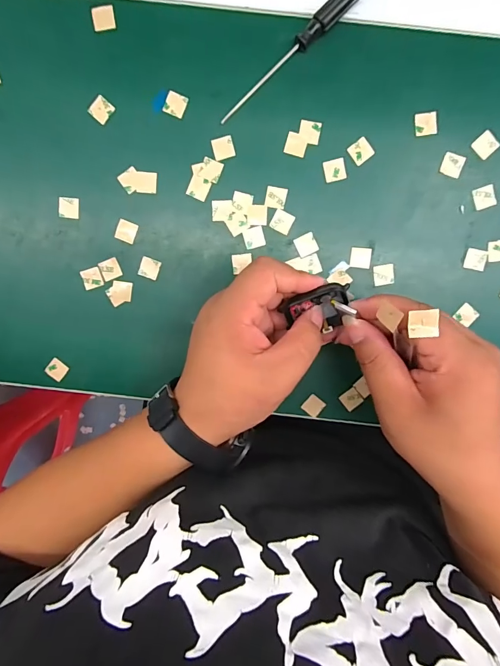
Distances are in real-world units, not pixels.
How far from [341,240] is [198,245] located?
11.1 centimetres

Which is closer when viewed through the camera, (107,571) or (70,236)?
(107,571)

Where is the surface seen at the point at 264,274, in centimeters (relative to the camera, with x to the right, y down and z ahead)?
(0.8, -3.6, 23.5)

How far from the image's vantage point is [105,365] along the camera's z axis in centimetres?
30.8

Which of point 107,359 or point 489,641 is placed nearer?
point 489,641

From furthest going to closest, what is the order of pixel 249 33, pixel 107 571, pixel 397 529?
pixel 397 529 > pixel 249 33 > pixel 107 571

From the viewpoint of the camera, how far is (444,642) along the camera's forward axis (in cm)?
21.6

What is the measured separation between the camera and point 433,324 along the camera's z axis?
0.213 metres

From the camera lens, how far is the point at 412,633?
0.722 feet

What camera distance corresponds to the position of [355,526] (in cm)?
28.7

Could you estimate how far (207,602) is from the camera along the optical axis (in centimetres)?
19.7

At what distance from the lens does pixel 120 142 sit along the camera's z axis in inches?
11.09

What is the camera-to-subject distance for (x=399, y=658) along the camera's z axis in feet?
0.669

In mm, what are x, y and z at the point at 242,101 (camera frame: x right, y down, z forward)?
(-7, -172, 279)

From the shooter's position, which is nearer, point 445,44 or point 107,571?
point 107,571

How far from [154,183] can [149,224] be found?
0.031m

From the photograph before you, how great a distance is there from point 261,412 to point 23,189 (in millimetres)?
245

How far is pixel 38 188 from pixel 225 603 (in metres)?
0.302

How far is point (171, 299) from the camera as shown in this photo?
302mm

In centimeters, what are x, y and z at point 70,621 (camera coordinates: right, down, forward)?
(-8.5, 13.6, 17.9)

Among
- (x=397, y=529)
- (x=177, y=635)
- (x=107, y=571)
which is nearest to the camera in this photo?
(x=177, y=635)

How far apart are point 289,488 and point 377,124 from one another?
0.281 meters

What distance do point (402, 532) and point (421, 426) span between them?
10.8cm
